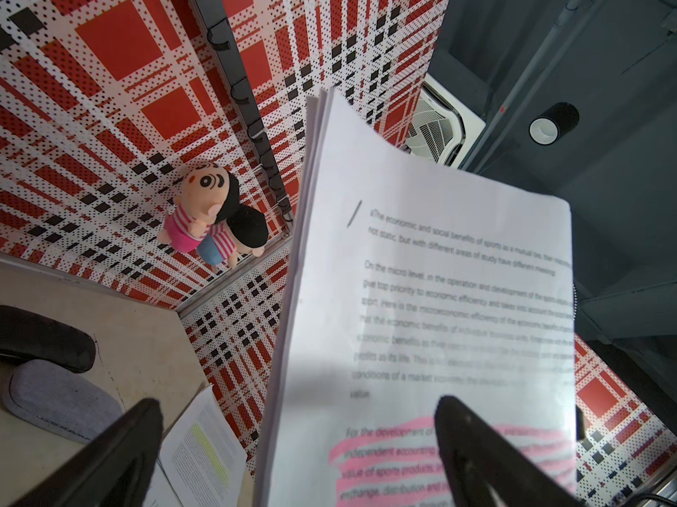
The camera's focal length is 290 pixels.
Compared with the jaws, is the black case at [14, 335] on the left or the right?
left
can u tell if the grey case at [48, 395] is left or right of gripper
left
Would a 12 centimetres advance of the TCP along its approach vector fall short of the black case at [14, 335]? Answer yes or no.
Yes.
